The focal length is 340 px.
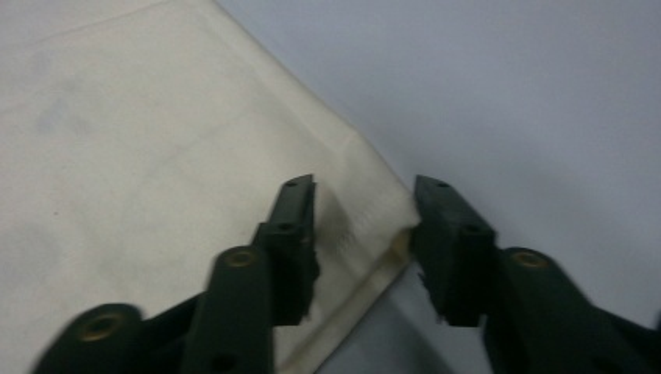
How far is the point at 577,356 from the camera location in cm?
4.8

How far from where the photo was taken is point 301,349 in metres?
0.082

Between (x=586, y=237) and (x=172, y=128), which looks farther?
(x=172, y=128)

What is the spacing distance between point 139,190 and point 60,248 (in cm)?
3.1

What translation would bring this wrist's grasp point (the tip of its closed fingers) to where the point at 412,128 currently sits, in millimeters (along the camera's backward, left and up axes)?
(-11, -21, 28)

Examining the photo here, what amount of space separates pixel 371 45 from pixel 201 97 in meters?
0.072

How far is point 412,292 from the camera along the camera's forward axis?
0.323ft

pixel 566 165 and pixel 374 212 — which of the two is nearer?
pixel 374 212

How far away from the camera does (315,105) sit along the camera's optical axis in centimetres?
12.9

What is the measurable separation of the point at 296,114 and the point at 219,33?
0.056 meters

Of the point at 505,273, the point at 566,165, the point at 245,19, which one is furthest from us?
the point at 245,19

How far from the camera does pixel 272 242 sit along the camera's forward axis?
0.071 m

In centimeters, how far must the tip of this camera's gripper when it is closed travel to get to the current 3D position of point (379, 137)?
2.7

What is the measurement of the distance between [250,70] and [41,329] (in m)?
0.107

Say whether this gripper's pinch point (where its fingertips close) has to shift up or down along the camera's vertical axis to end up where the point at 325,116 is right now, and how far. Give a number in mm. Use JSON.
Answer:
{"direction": "up", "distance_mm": 33}

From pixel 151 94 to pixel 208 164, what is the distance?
0.042m

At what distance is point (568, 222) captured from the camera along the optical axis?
109 mm

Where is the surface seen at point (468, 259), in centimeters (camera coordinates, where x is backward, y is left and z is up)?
(-7.0, -2.9, -1.5)

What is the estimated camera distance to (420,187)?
0.296 feet

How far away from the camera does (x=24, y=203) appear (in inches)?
4.68

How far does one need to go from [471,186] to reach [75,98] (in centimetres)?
15.6

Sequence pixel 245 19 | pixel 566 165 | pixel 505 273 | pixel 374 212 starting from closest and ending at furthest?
pixel 505 273
pixel 374 212
pixel 566 165
pixel 245 19

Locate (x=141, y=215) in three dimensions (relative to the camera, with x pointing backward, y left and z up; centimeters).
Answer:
(-11.5, 6.4, -1.0)

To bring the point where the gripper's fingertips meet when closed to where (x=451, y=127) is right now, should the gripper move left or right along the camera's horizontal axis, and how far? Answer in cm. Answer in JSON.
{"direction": "right", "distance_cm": 3.5}

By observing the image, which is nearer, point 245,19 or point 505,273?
point 505,273

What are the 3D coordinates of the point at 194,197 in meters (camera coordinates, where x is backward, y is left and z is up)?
(-0.117, 0.047, -0.004)

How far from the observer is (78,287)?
0.299 feet
